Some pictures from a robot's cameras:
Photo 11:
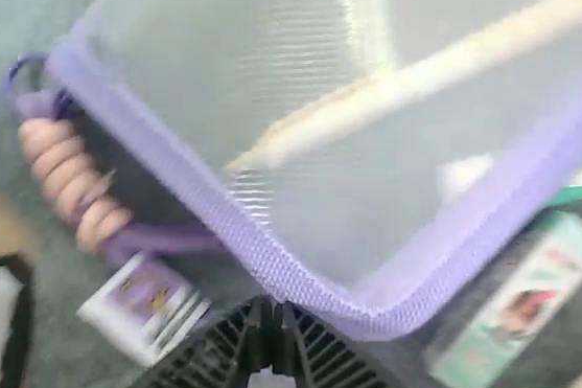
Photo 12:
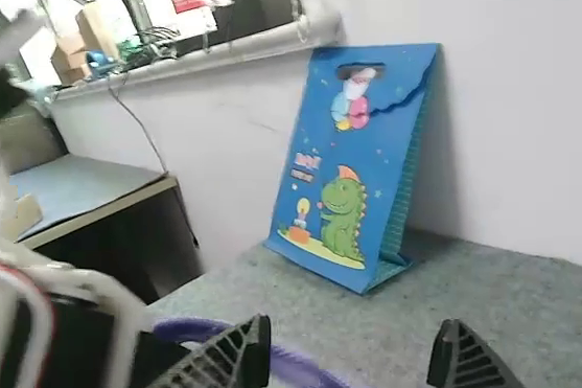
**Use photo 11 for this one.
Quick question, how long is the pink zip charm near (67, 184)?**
Approximately 0.048 meters

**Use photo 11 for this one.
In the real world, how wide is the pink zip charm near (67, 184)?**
Approximately 0.020 meters

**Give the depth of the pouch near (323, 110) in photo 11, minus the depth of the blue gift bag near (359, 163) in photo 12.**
-0.368 meters

